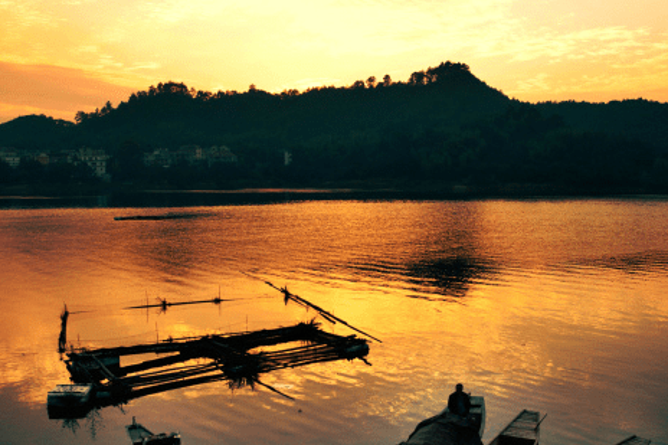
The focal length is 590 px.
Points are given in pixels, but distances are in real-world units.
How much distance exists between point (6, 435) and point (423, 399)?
18.0 metres

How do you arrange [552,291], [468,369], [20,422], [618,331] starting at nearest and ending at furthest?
[20,422] < [468,369] < [618,331] < [552,291]

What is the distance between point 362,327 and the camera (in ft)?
134

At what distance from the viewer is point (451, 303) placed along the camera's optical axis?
158ft

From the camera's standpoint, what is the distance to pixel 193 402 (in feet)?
89.1

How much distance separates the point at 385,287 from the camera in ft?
181

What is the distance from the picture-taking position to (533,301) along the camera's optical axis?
48570 millimetres

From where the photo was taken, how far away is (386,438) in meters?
22.6

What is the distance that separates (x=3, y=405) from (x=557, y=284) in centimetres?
4692

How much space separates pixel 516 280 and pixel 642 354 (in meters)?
24.7

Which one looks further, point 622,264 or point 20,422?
point 622,264

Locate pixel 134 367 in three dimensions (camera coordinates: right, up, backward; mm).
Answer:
(-10639, -7784, -30905)

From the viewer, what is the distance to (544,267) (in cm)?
6638

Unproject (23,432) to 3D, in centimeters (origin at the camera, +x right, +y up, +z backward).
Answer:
(-1296, -880, -2404)

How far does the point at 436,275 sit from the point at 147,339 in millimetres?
33373

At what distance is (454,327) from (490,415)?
1560cm

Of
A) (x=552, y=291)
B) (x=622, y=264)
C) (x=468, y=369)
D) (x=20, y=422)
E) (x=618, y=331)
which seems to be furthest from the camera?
(x=622, y=264)

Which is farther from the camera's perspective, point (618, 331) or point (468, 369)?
point (618, 331)

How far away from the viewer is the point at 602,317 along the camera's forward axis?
42893 mm

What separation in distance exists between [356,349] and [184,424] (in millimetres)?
12222

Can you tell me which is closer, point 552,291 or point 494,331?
point 494,331

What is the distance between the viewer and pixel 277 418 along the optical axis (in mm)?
24927

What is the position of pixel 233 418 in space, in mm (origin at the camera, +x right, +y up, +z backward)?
(-4349, -8530, -25076)
